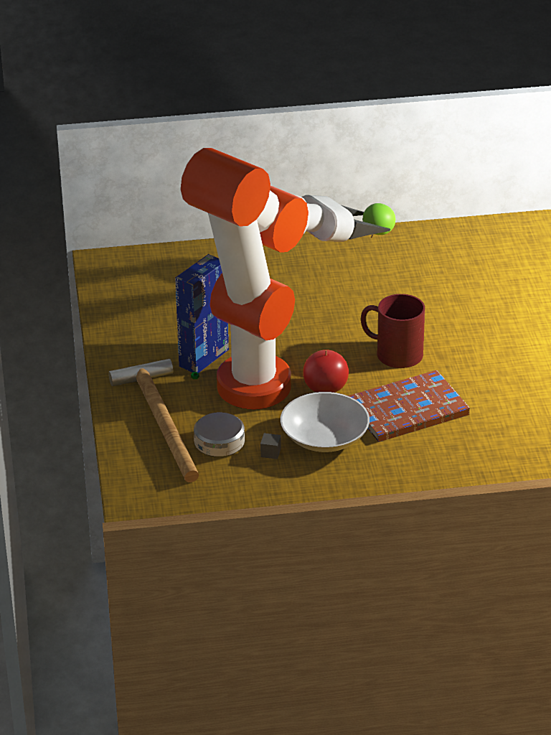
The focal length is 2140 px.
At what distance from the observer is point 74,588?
14.822 feet

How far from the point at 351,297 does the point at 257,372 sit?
360 mm

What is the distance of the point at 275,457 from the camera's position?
11.774 feet

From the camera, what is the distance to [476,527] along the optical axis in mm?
3268

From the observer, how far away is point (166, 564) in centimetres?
322.3

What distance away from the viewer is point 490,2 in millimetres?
6644

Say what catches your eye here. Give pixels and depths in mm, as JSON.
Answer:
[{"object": "cube", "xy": [270, 446], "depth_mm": 3576}, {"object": "mug", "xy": [398, 329], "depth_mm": 3742}]

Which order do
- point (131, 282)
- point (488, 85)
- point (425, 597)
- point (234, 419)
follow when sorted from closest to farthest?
point (425, 597) → point (234, 419) → point (131, 282) → point (488, 85)

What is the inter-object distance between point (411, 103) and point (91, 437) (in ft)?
3.173

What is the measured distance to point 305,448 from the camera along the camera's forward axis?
3.581m

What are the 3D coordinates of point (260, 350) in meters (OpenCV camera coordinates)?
(-0.025, -0.029, 3.657)

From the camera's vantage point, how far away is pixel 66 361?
5.165m

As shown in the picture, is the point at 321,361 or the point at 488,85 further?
the point at 488,85

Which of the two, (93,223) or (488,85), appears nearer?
(93,223)

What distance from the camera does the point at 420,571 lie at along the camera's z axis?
10.845 ft

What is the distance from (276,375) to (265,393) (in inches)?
2.05

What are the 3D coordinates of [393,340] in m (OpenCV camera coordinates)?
(0.207, -0.047, 3.758)

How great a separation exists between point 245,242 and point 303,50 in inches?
118.63
